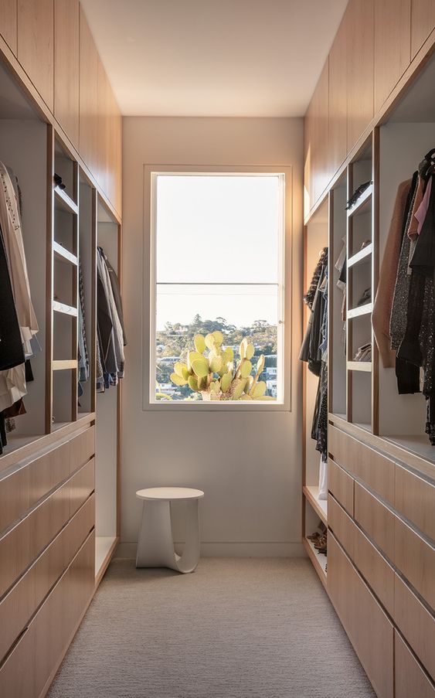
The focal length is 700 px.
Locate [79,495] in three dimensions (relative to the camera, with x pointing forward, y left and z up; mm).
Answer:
(2963, 589, -625)

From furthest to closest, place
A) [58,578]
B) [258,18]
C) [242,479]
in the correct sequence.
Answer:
[242,479]
[258,18]
[58,578]

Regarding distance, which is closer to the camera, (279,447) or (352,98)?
(352,98)

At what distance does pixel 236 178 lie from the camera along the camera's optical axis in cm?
461

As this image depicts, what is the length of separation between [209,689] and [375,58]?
2344 mm

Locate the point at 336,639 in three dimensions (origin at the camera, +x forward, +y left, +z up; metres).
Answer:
(3.02, -0.52, -1.26)

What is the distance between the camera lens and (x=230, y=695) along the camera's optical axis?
8.21 ft

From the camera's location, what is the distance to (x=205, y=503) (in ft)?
14.5

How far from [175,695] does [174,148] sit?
10.5 feet

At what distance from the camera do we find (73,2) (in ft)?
9.23

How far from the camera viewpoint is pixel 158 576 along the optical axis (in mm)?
3918

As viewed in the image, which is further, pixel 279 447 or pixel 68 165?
pixel 279 447

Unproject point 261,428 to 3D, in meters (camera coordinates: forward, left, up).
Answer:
(4.43, -0.28, -0.51)

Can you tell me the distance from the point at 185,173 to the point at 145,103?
510mm

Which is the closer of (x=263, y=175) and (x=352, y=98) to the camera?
(x=352, y=98)

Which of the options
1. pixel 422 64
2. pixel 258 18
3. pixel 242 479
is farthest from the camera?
pixel 242 479

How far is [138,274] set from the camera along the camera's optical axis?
14.6ft

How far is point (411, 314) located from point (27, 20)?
144 cm

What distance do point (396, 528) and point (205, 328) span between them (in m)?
2.70

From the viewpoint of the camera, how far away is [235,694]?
98.9 inches

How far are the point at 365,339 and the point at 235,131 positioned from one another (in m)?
2.01

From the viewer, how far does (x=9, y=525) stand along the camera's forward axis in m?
1.93

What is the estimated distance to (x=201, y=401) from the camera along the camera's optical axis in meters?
4.46
